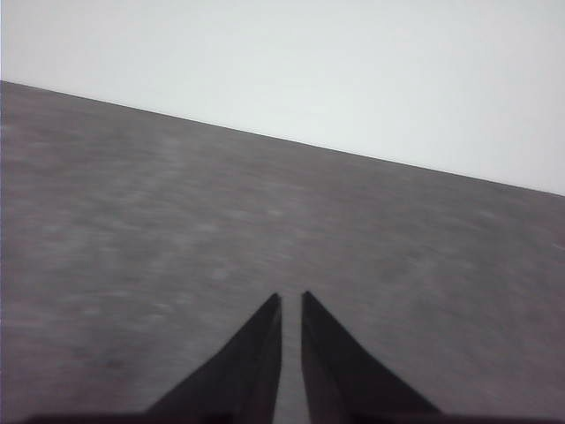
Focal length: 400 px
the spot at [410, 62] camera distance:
630mm
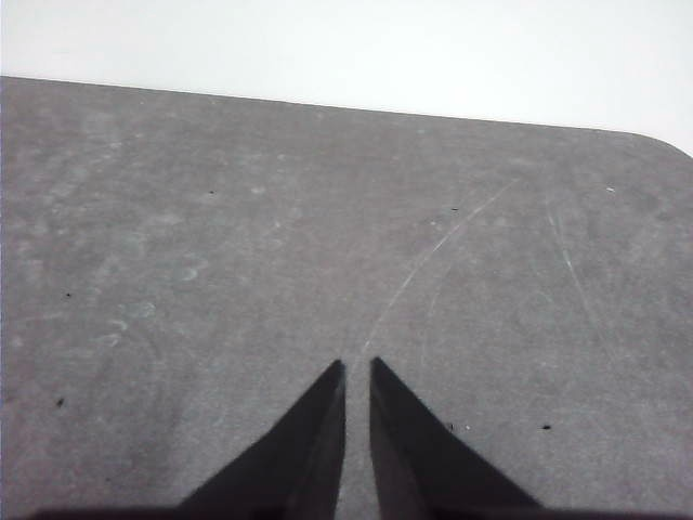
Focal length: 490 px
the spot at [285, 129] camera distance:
592mm
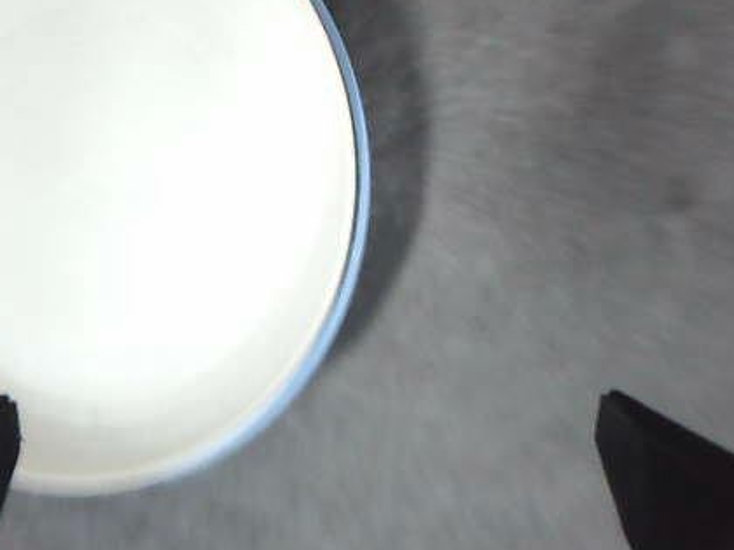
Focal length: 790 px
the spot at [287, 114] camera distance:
236mm
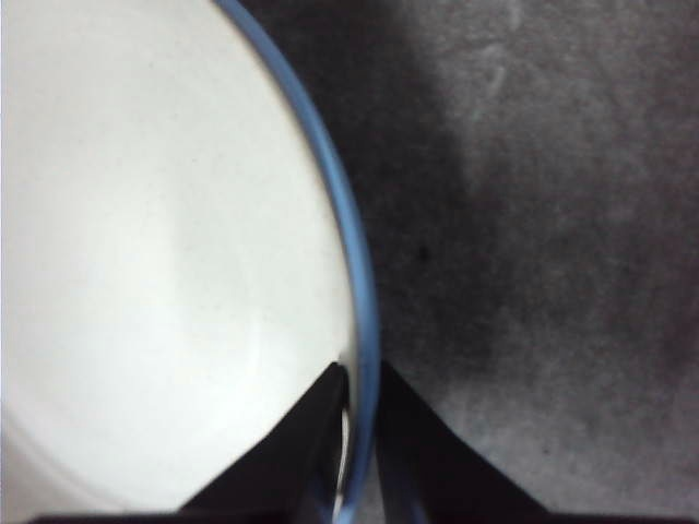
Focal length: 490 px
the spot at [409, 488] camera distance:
79mm
